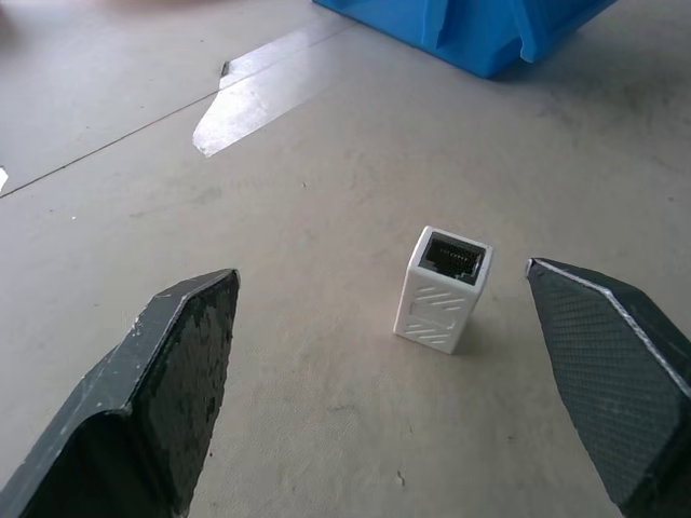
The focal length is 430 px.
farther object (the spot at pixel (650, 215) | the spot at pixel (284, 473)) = spot at pixel (650, 215)
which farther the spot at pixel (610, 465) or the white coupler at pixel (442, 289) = white coupler at pixel (442, 289)
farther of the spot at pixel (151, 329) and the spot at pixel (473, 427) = spot at pixel (473, 427)
